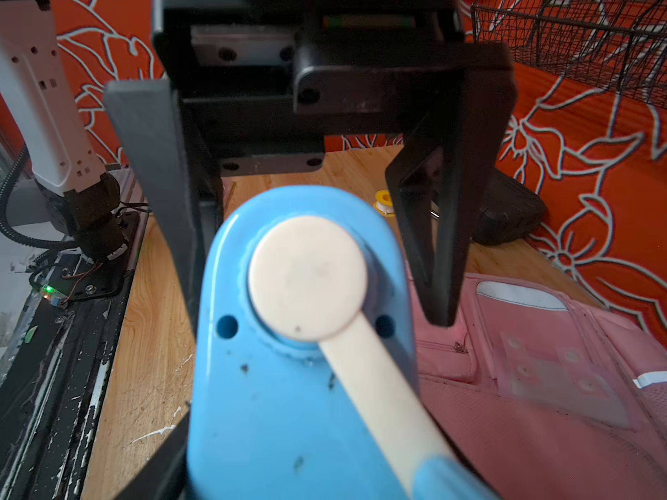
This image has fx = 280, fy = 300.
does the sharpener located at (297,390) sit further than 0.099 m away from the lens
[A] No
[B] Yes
A
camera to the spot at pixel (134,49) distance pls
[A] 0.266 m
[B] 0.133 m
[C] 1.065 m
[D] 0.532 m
D
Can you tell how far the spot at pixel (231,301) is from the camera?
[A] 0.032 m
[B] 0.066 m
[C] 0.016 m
B
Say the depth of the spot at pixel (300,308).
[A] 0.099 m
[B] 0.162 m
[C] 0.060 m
C
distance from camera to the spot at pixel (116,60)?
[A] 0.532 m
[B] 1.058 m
A
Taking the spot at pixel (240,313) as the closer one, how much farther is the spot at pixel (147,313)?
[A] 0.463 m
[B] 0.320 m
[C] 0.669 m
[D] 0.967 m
B
